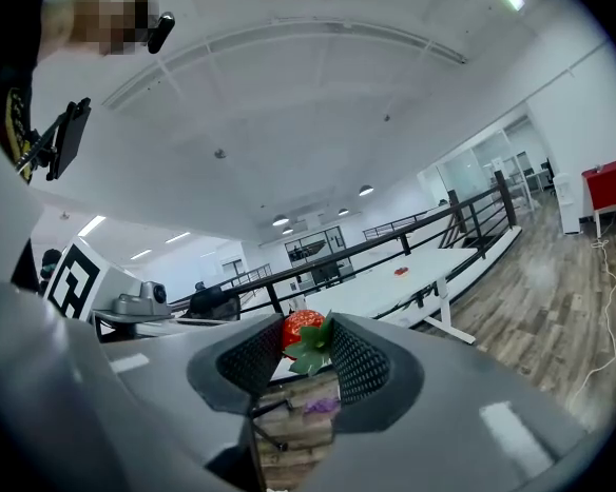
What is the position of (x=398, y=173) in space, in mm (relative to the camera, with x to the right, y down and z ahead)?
(3012, -2405, 4569)

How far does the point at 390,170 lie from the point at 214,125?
17.295 feet

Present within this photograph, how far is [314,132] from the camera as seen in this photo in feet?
10.00

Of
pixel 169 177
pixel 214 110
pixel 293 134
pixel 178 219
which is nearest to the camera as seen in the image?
pixel 214 110

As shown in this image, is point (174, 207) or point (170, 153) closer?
point (170, 153)

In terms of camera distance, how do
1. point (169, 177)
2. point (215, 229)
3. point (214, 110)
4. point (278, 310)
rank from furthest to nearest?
1. point (215, 229)
2. point (169, 177)
3. point (214, 110)
4. point (278, 310)

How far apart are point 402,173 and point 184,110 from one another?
18.726 feet

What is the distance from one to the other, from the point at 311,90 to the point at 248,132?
4.498 ft

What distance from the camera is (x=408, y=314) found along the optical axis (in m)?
1.52

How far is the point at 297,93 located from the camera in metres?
2.02

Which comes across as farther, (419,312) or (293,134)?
(293,134)

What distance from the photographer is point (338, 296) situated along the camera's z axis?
1.07 meters

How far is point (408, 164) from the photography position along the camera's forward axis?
13.131 ft

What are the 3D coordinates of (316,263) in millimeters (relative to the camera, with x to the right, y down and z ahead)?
(80, 162, 1428)

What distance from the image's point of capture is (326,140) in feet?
11.19

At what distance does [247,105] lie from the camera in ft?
6.38

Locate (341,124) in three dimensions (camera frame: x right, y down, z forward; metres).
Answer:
(0.752, -2.747, 3.011)

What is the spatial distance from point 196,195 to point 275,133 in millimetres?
2118

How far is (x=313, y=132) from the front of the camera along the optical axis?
3.04m

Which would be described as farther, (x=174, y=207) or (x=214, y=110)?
(x=174, y=207)

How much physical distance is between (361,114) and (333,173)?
2346 mm

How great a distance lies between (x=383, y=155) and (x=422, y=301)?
516.4 centimetres

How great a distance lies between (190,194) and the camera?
8.942 feet
